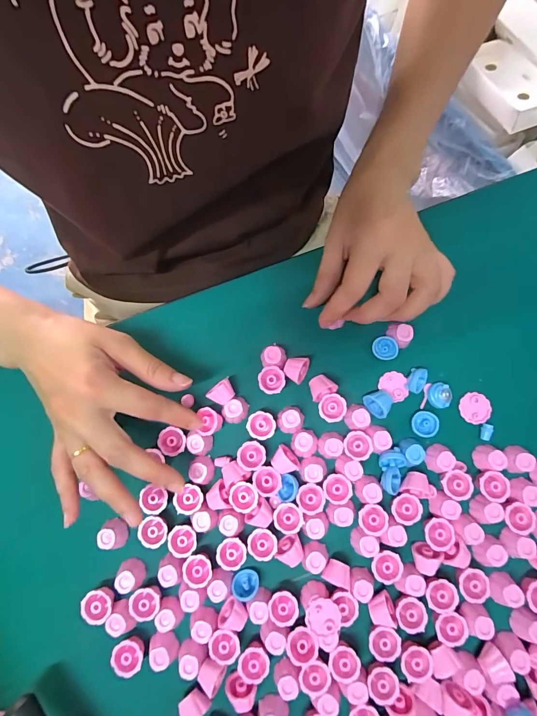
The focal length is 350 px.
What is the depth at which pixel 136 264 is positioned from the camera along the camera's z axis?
0.30m

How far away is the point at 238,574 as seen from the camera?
0.25 m

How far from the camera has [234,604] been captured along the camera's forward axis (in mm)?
238

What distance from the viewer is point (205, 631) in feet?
0.78

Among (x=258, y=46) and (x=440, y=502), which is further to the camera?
(x=440, y=502)

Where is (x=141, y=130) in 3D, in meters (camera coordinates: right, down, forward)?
(-0.070, -0.125, 0.192)

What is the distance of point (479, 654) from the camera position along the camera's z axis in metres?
0.24

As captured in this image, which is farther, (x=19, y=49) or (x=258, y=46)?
(x=258, y=46)

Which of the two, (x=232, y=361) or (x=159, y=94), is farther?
(x=232, y=361)

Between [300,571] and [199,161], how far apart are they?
0.29m

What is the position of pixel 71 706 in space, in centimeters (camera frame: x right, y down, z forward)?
(-13.6, 24.1, 24.2)

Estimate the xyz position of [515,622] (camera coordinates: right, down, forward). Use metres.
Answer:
(0.170, 0.182, 0.241)

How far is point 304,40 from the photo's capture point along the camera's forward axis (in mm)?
177

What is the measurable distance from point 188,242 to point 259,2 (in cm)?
17.7

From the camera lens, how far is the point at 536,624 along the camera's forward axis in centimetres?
23.4

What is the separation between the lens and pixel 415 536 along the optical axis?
0.26m

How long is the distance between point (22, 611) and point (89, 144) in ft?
1.05

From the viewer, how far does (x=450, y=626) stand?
0.24m

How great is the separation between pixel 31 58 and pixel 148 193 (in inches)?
3.36

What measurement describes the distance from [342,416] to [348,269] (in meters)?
0.11

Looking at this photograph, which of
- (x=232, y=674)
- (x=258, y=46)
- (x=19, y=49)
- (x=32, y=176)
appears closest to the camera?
(x=19, y=49)

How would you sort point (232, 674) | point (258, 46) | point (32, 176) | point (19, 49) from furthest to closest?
point (232, 674), point (32, 176), point (258, 46), point (19, 49)

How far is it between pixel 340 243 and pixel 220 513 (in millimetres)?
220
